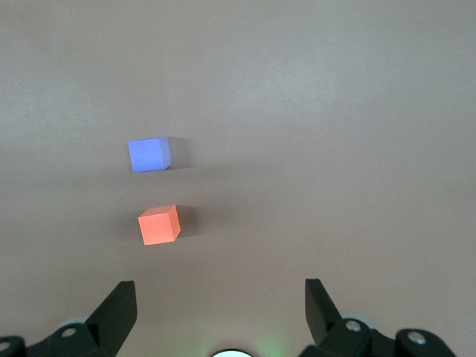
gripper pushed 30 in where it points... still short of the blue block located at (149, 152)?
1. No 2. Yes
1
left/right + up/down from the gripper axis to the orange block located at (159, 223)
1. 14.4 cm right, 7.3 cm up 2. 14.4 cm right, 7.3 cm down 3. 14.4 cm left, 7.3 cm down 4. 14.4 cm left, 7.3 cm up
3
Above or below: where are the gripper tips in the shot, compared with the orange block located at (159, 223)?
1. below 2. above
1
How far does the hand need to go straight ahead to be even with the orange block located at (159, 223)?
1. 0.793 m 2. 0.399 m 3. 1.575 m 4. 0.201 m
2
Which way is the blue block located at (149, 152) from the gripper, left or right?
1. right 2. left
2
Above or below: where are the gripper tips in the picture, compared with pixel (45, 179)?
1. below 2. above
1
